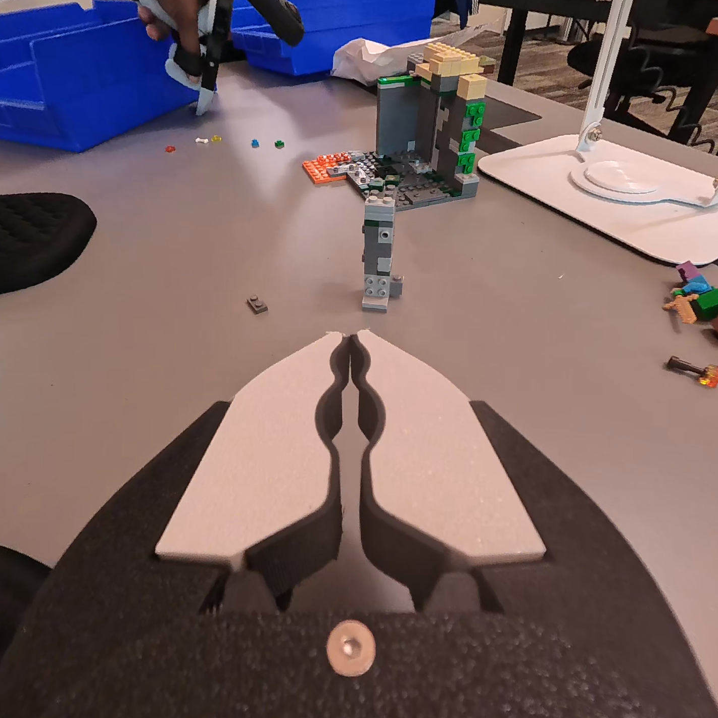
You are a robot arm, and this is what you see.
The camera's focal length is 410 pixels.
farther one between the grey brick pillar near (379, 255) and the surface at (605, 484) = the grey brick pillar near (379, 255)
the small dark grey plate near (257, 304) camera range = 10.3 in
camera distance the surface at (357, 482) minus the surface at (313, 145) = -11.2 in
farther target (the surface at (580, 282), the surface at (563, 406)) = the surface at (580, 282)
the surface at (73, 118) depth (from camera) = 17.0 in
